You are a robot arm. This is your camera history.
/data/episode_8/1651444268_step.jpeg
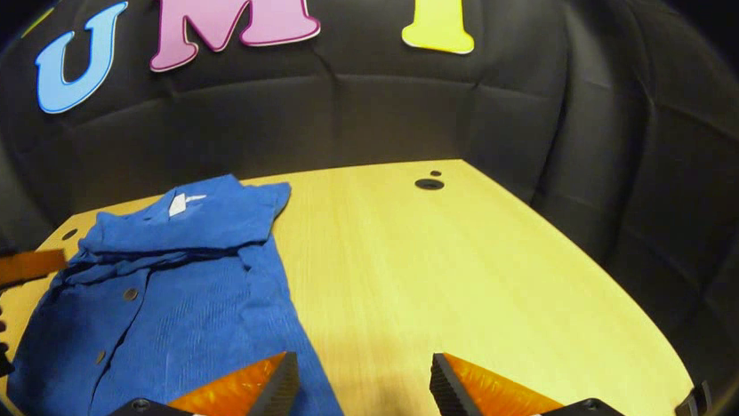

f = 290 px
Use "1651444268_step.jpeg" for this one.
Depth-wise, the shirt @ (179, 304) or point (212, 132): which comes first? the shirt @ (179, 304)
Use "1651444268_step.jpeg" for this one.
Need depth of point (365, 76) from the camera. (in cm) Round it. 49cm
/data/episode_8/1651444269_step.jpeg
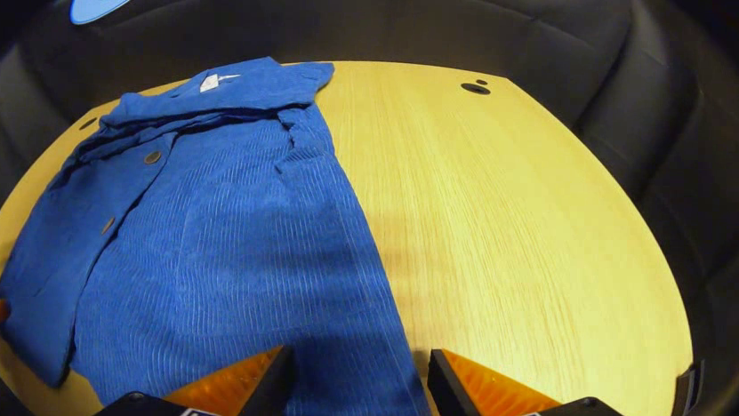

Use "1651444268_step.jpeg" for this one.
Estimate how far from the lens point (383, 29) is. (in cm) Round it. 44cm
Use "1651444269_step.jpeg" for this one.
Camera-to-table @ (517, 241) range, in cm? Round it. 20cm
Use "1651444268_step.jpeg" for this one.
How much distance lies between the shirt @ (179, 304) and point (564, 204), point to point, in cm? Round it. 79cm
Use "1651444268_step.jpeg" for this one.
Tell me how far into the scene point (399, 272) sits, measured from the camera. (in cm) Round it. 29cm
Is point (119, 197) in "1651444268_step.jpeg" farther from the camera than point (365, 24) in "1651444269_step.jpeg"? yes
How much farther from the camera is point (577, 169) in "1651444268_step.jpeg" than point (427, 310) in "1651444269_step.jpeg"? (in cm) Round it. 38cm
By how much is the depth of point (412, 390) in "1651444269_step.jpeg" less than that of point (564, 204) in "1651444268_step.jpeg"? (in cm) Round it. 48cm
